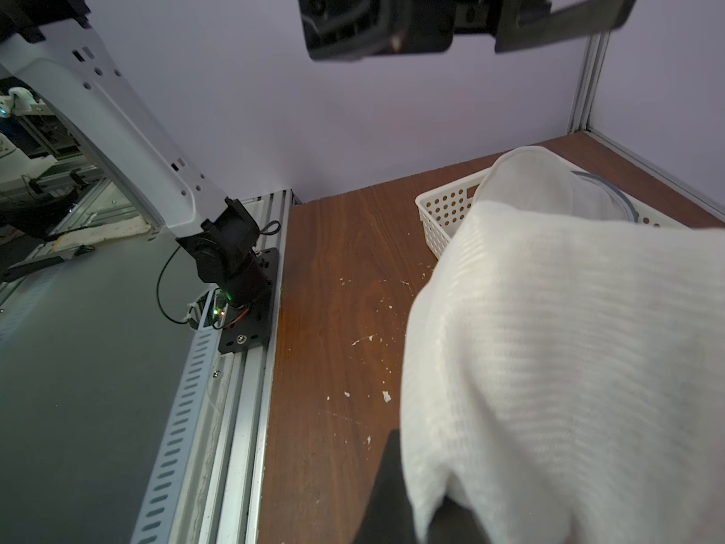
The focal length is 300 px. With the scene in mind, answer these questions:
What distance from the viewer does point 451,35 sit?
15.0cm

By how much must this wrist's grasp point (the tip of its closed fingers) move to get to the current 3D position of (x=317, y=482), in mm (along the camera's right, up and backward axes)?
(-59, -156, -235)

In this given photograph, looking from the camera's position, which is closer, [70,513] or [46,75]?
[46,75]

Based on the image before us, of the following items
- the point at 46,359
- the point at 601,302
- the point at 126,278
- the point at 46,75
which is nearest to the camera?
the point at 601,302

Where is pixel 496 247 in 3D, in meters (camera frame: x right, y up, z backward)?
(0.032, 0.005, -0.068)

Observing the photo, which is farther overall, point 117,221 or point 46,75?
point 117,221

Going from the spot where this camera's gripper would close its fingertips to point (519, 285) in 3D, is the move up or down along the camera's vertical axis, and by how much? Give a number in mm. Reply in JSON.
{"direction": "up", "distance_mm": 49}

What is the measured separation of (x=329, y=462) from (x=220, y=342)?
24.9cm

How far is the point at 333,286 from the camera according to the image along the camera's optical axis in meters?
0.520

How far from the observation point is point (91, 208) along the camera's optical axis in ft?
3.233

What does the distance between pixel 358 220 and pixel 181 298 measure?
0.354m

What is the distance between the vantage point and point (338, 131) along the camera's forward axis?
0.667 metres

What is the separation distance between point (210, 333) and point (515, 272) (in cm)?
54.1

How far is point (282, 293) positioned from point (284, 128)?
33.9 cm

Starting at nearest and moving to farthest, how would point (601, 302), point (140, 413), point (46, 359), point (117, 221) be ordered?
point (601, 302) → point (140, 413) → point (46, 359) → point (117, 221)

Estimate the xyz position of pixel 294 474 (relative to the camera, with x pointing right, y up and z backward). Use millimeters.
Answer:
(-71, -206, -341)

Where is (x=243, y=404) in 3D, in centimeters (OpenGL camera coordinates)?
(-15.3, -16.3, -42.4)

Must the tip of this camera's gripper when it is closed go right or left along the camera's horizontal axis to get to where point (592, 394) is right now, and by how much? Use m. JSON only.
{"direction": "right", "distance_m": 0.035}

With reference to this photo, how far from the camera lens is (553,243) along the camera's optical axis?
6.2 cm

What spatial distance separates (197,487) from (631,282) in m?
0.449

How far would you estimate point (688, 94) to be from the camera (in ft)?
1.441

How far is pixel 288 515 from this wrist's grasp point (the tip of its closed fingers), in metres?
0.298

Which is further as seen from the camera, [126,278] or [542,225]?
[126,278]

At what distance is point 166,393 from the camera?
1.525ft

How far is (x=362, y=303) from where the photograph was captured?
18.75 inches

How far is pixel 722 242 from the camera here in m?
0.051

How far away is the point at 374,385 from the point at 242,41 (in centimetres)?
59.0
